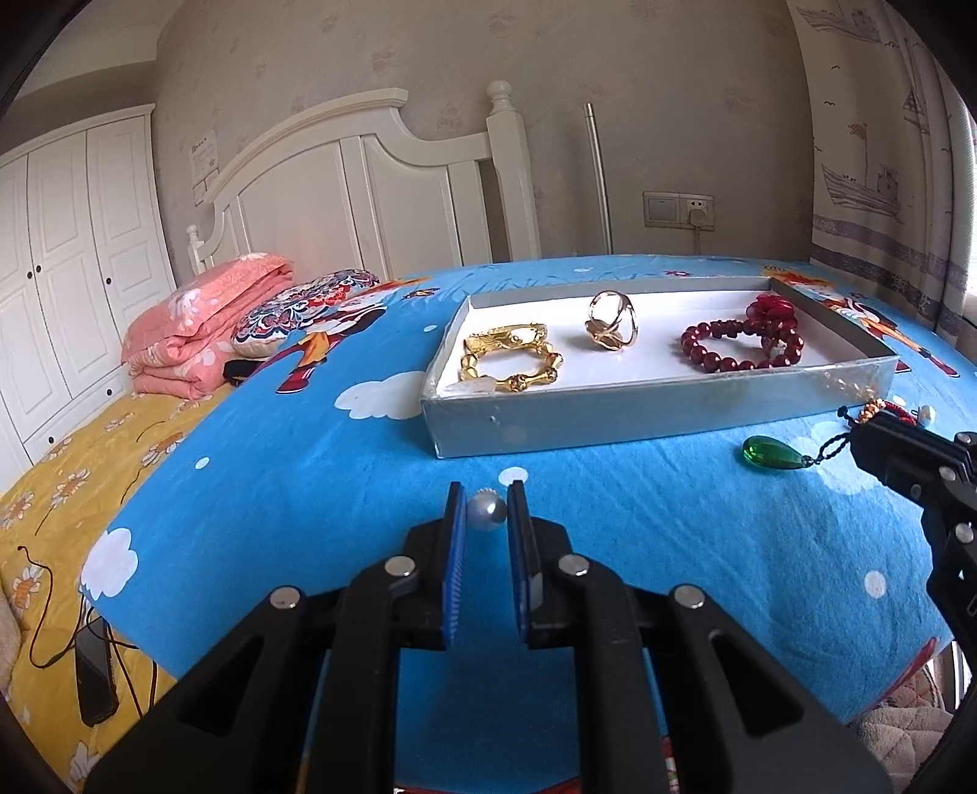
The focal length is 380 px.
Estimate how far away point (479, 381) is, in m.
0.22
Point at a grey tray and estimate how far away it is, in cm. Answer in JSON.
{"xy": [611, 416], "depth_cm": 15.8}
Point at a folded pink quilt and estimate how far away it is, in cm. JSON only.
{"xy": [202, 318], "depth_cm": 78.3}
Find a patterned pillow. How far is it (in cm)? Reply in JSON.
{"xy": [306, 303], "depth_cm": 67.5}
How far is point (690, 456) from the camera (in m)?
0.15
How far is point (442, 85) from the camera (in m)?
0.72
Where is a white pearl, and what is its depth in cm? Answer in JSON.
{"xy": [487, 510], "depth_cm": 12.2}
